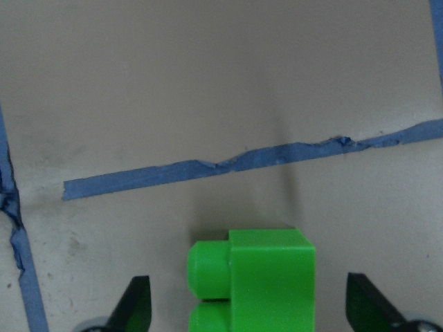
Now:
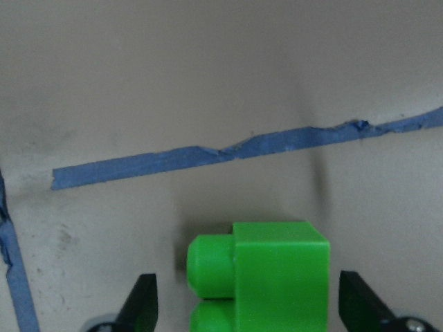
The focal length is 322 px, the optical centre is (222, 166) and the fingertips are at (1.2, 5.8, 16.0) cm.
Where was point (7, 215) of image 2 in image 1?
[21, 223]
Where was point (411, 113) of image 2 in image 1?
[389, 130]
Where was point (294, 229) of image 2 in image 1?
[284, 236]
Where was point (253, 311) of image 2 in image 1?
[248, 311]
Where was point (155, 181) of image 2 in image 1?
[157, 192]
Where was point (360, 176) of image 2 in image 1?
[345, 187]
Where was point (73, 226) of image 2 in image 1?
[82, 234]
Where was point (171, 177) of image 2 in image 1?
[172, 188]
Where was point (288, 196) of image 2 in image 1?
[280, 206]
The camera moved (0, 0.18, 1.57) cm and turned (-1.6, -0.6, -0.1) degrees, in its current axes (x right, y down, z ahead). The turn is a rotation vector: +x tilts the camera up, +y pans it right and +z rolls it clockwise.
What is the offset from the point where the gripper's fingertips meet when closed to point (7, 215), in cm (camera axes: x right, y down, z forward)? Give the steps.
Same point in image 1: (21, 223)
Lens distortion: small, but the parallax is too slight for a reliable depth
Depth by eye ≈ 15.9 cm
Right of the camera = (x - centre x) × depth / focal length = (7 - 222) × 15.9 / 322 = -10.6 cm
Down from the camera = (y - centre y) × depth / focal length = (215 - 166) × 15.9 / 322 = 2.4 cm
Offset = (right, down, depth) - fingertips = (-10.6, 2.4, 15.9) - (1.2, 5.8, 16.0) = (-11.8, -3.4, -0.1) cm
Between the fingers? no
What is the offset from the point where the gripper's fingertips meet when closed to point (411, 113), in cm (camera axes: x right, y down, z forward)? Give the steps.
Same point in image 1: (389, 130)
Lens distortion: small
Without the rotation = (389, 130) rotated by (1.6, 0.6, 0.1) degrees = (394, 121)
Shift in x = 394 - 411 = -17 px
Pixels from centre = 394 - 222 = 172 px
Depth = (focal length × move right - pixels from centre × move ahead) / shift = (322 × 0 - 172 × 1.57) / (-17) = (0 - 270.04) / (-17) = -270.04 / (-17) = 15.9 cm
Right of the camera = (x - centre x) × depth / focal length = (411 - 222) × 15.9 / 322 = 9.3 cm
Down from the camera = (y - centre y) × depth / focal length = (113 - 166) × 15.9 / 322 = -2.6 cm
Offset = (right, down, depth) - fingertips = (9.3, -2.6, 15.9) - (1.2, 5.8, 16.0) = (8.1, -8.4, -0.1) cm
Between the fingers? no
